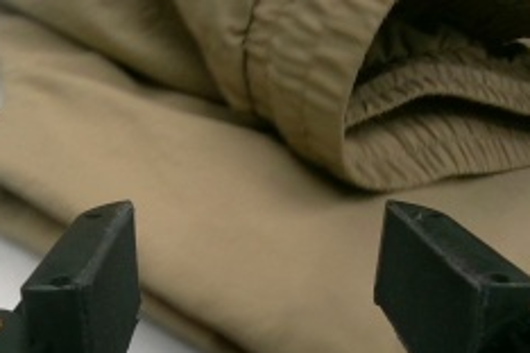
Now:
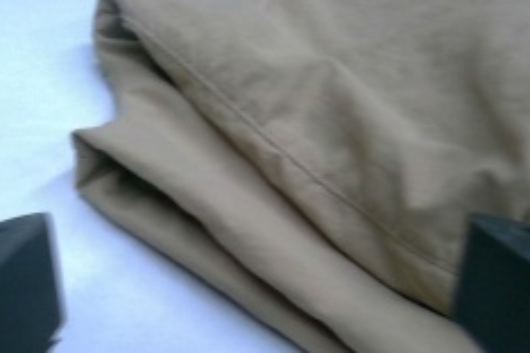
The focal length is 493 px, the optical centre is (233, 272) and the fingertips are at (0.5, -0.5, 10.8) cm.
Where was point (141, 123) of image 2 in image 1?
[19, 118]
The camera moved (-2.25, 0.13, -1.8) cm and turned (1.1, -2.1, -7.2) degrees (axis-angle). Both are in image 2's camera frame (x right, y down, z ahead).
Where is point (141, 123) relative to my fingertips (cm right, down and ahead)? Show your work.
Match in image 1: (19, 118)
Lens distortion: small
Without the rotation = (19, 118) rotated by (-1.1, 2.1, 7.2) degrees = (61, 107)
Disparity in x = 61 - 141 = -80 px
Pixels from centre = 61 - 233 = -172 px
Depth = (focal length * move right - pixels from centre * move ahead) / disparity = (493 * (-2.25) - (-172) * (-1.8)) / (-80) = (-1109.25 - 309.6) / (-80) = -1418.85 / (-80) = 17.7 cm
Right of the camera = (x - centre x) * depth / focal length = (141 - 233) * 17.7 / 493 = -3.3 cm
Down from the camera = (y - centre y) * depth / focal length = (123 - 272) * 17.7 / 493 = -5.3 cm
From the fingertips = (right, down, depth) - fingertips = (-3.3, -5.3, 17.7) - (0.5, -0.5, 10.8) = (-3.8, -4.8, 6.9) cm
Between the fingers? no
